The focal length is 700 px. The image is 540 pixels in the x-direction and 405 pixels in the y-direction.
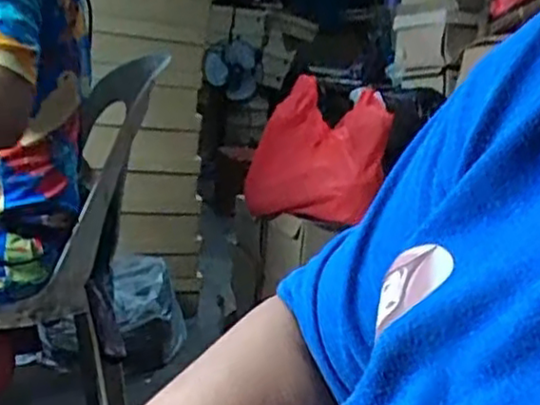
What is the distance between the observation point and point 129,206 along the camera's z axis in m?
1.865

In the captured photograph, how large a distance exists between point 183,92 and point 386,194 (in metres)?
1.755

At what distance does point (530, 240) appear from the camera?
0.650 ft

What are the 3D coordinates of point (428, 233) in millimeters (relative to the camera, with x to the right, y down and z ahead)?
(53, 10, 235)

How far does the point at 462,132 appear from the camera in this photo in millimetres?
246

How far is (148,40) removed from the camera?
2.059 m

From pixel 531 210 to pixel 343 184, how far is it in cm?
92.6

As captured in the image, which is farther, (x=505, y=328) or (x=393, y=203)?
(x=393, y=203)

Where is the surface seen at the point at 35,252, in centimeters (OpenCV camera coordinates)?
(-33.0, 7.0, 98.3)

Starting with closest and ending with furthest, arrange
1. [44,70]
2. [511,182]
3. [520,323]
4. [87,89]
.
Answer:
[520,323]
[511,182]
[44,70]
[87,89]

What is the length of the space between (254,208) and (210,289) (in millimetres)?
983

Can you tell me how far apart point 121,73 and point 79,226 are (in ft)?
1.335

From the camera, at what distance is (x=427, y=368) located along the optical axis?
0.193 meters

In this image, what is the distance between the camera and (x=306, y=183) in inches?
45.38

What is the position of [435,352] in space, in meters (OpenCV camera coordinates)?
(0.046, 0.041, 0.194)

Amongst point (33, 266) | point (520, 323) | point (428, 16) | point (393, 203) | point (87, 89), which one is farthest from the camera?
point (428, 16)

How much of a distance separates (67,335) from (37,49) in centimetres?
85.4

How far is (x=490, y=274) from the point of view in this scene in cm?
19.9

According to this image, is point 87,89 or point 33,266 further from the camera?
point 87,89

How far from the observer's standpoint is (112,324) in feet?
3.833

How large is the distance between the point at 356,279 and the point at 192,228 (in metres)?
1.818

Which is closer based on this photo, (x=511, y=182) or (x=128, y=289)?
(x=511, y=182)

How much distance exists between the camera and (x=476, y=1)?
1295 mm
